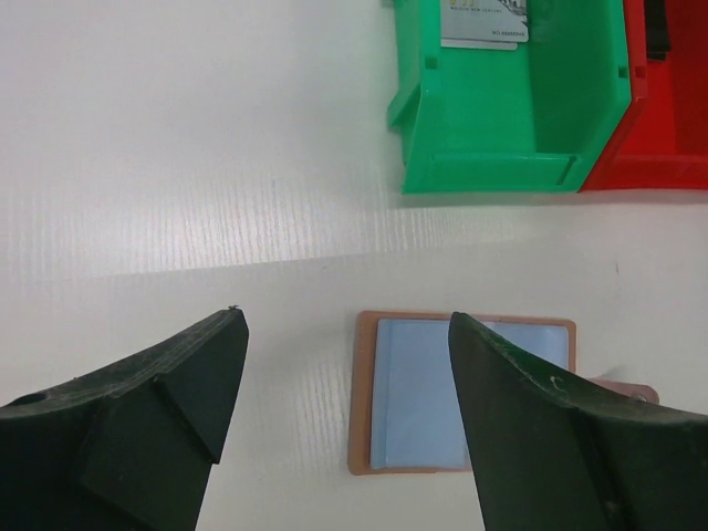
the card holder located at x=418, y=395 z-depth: 28.2 centimetres
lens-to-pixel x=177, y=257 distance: 27.0 centimetres
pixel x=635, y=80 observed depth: 23.6 centimetres
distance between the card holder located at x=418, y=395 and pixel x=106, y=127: 25.6 centimetres
